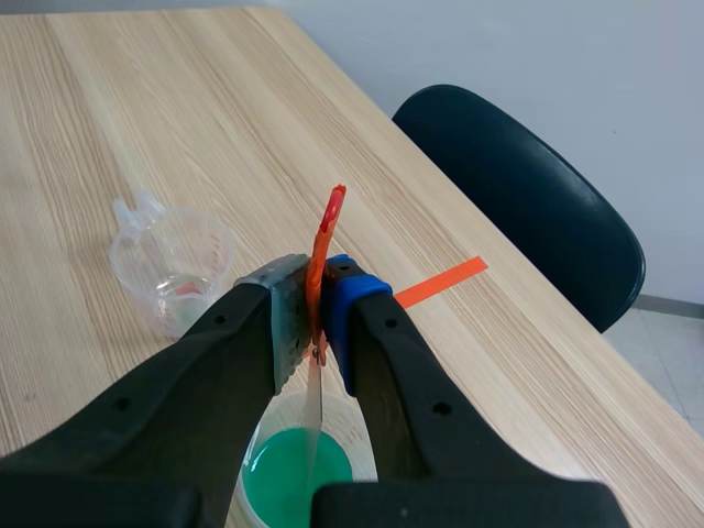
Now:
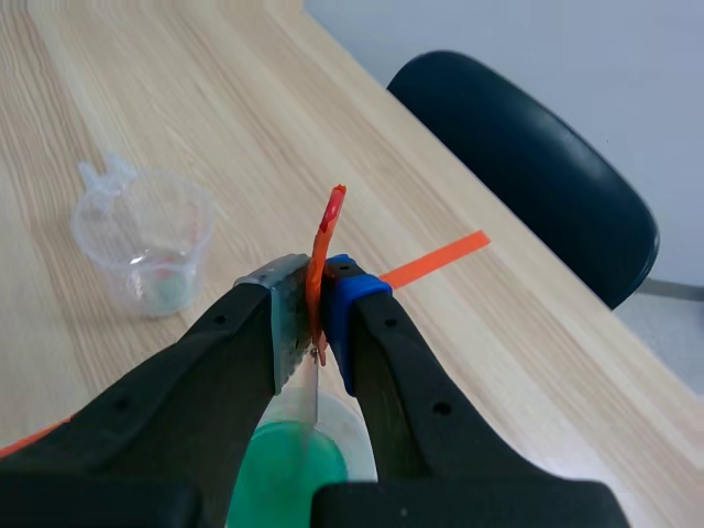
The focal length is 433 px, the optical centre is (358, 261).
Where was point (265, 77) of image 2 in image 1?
[278, 110]
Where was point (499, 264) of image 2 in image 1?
[495, 289]
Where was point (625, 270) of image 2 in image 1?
[613, 295]
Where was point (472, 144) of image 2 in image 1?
[471, 173]
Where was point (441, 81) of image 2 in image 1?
[443, 114]
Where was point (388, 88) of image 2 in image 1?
[393, 119]
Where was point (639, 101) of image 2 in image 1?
[636, 126]
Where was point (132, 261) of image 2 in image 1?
[158, 286]
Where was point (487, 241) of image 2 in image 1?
[484, 267]
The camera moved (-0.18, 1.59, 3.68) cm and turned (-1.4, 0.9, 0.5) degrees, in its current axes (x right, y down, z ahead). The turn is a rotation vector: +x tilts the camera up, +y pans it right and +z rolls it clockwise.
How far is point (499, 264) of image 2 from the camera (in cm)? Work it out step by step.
Same point in image 1: (495, 289)
Lens distortion: small
Corrected for the turn = (495, 289) rotated by (1.4, -0.9, -0.5) degrees = (488, 277)
Shift in y = 277 - 264 = 13 px
Pixels from centre = 277 - 261 = 16 px
Depth = (focal length * move down - pixels from centre * move ahead) / shift = (433 * 1.59 - 16 * 3.68) / 13 = (688.47 - 58.88) / 13 = 629.59 / 13 = 48.4 cm
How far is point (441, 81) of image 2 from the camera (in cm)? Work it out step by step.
Same point in image 1: (443, 114)
Lens distortion: small
Corrected for the turn = (443, 114) rotated by (1.4, -0.9, -0.5) degrees = (435, 102)
Shift in y = 102 - 81 = 21 px
Pixels from centre = 102 - 261 = -159 px
Depth = (focal length * move down - pixels from centre * move ahead) / shift = (433 * 1.59 - (-159) * 3.68) / 21 = (688.47 - (-585.12)) / 21 = 1273.59 / 21 = 60.6 cm
